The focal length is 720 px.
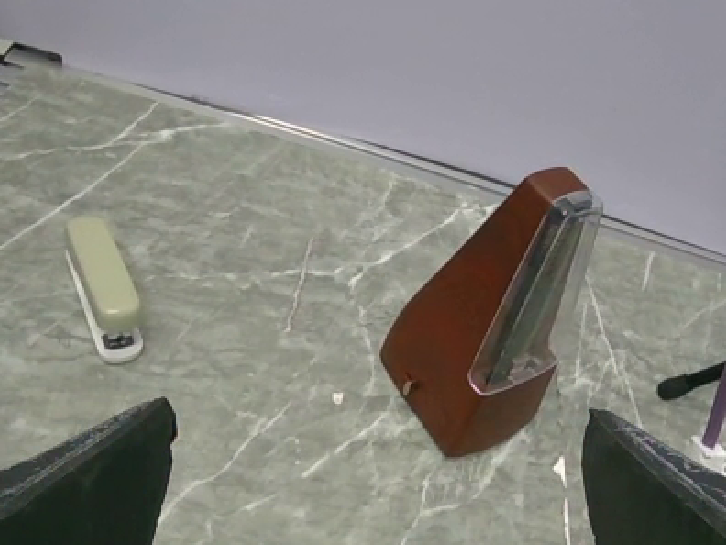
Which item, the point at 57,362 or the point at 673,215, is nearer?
the point at 57,362

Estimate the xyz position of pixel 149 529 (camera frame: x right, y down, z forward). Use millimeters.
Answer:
(-41, 49, 136)

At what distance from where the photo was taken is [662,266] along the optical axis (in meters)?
0.73

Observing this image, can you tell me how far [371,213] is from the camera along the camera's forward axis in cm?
66.0

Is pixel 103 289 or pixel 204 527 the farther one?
pixel 103 289

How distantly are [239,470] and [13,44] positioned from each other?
479mm

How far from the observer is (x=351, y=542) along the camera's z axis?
1.467 feet

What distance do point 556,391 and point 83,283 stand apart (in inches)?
14.42

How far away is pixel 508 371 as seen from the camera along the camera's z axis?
479 millimetres

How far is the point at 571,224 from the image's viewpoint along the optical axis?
40.7cm

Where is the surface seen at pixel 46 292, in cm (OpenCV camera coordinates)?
(-22.1, 1.5, 51.4)

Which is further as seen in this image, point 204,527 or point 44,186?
point 44,186

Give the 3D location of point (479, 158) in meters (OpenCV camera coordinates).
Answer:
(0.119, -0.115, 0.738)

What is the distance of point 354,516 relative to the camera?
460mm

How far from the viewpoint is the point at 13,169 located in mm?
584

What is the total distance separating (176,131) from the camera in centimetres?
66.3

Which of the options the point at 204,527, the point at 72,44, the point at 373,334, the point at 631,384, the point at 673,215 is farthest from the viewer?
the point at 673,215

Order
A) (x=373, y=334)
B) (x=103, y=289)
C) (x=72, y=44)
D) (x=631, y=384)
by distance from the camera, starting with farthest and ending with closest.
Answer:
1. (x=72, y=44)
2. (x=631, y=384)
3. (x=373, y=334)
4. (x=103, y=289)

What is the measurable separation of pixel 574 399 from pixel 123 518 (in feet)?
1.66

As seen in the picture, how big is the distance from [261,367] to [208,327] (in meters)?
0.05

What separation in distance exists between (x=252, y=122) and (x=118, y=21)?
143 millimetres

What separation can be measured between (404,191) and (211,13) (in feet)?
0.76

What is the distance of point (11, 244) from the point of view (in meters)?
0.54
